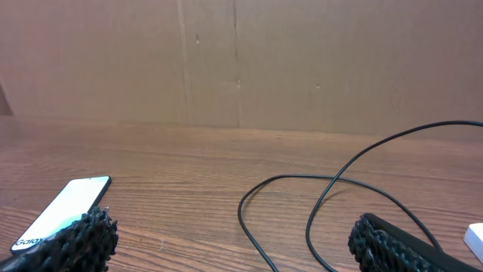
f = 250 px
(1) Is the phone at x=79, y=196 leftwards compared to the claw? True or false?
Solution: True.
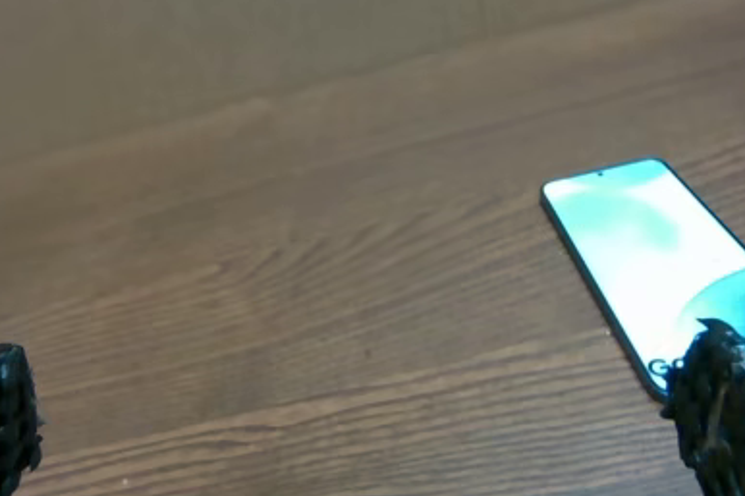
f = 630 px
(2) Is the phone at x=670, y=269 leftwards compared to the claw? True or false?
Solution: False.
